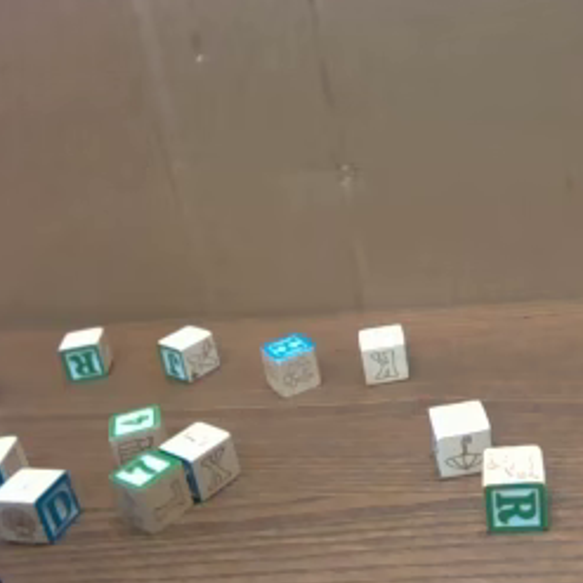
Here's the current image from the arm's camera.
How long would a straight line from the teal-lettered cube at x=518, y=503 to the blue-marked cube at x=36, y=503 be (m)? Roughly is fine. Leave out the unit.
=> 0.26
In the real world, how wide is the teal-lettered cube at x=518, y=503 (m)? Roughly is fine. Leave out the unit.
=> 0.03
Guess how far the blue-marked cube at x=36, y=503 is from the lens. [m] Roughly is fine. Leave out the unit.
=> 0.41
Check the length of the teal-lettered cube at x=518, y=503. [m] Roughly is fine. Leave out the unit.
=> 0.04
how far away is the small white-sided wooden cube at x=461, y=421 from the camera in this shot
[m] Roughly is fine. Leave out the unit.
=> 0.43
